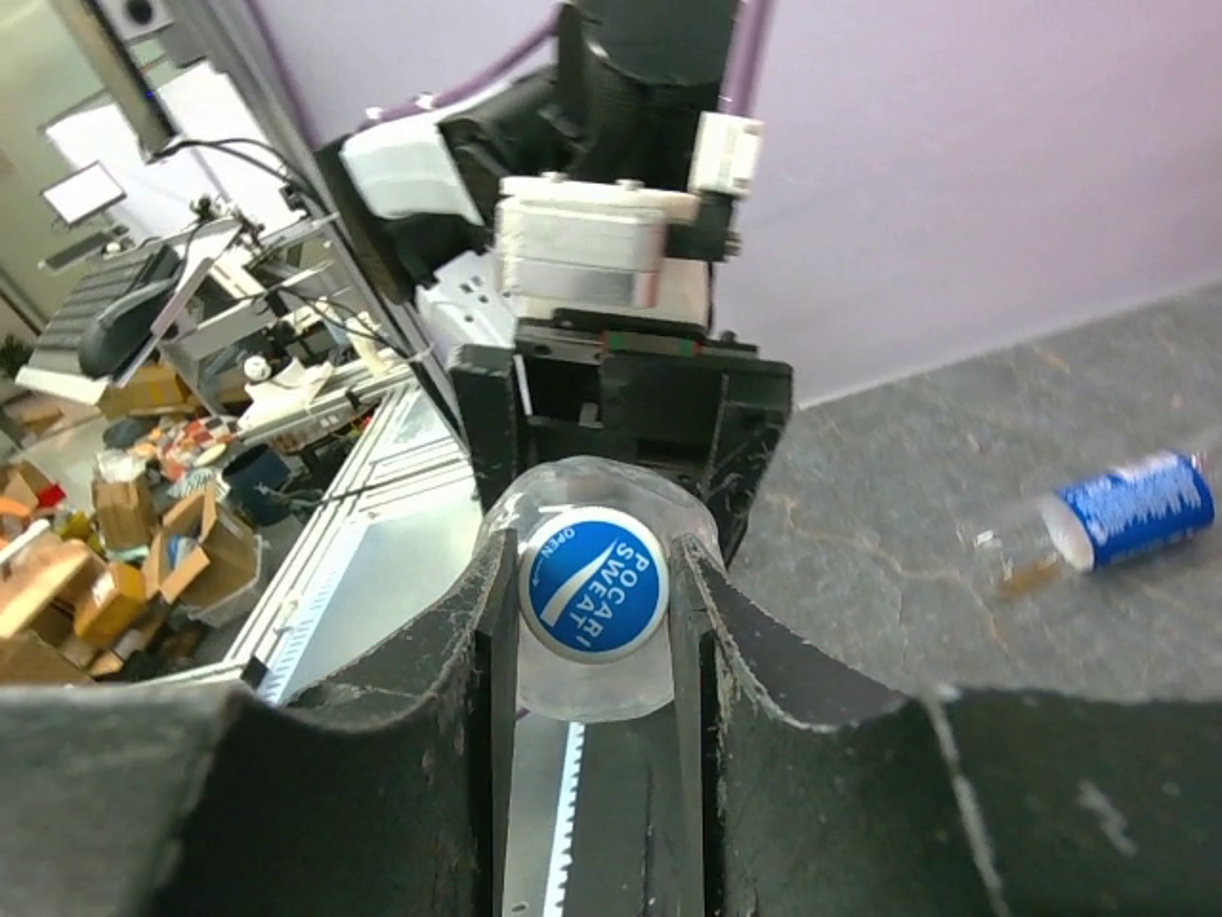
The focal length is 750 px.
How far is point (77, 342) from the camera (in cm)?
65.7
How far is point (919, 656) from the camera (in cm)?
50.1
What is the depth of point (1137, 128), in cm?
67.4
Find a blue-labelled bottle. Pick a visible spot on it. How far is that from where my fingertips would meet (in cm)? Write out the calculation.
Where the fingertips would meet: pixel (597, 549), depth ≈ 14.9 cm
Blue-labelled bottle: pixel (1148, 505), depth ≈ 46.0 cm
Ahead = object depth − fingertip depth = 46.0 − 14.9 = 31.1 cm
Right of the fingertips ≈ 33.8 cm
Down from the fingertips ≈ 1.0 cm
Distance = √(ahead² + right² + down²) = √(31.1² + 33.8² + 1.0²) = 45.9 cm
